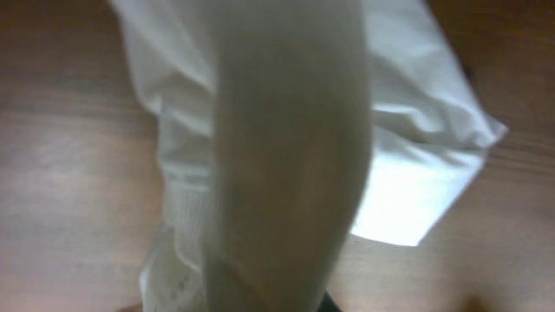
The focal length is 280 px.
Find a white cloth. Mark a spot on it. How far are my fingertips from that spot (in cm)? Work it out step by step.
Where the fingertips would meet: at (275, 256), depth ≈ 9.5 cm
White cloth: at (436, 133), depth ≈ 22.8 cm
Forward = object depth - fingertip depth = 22.8 - 9.5 = 13.3 cm
Right of the fingertips ≈ 13.0 cm
Down from the fingertips ≈ -5.2 cm
Straight-line distance = √(forward² + right² + down²) = √(13.3² + 13.0² + (-5.2)²) = 19.3 cm
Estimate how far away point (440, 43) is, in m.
0.193
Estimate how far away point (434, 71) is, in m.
0.203
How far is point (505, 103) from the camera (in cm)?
22.4
